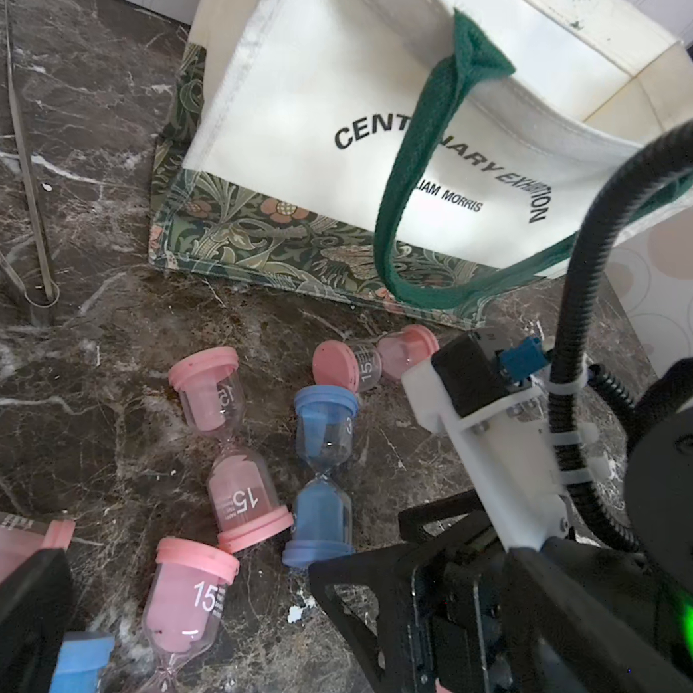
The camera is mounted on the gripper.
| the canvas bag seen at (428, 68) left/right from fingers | 6.5cm right |
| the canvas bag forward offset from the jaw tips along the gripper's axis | 16.3cm |
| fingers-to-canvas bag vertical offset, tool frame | 9.2cm up |
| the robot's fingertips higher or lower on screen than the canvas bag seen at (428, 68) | lower |
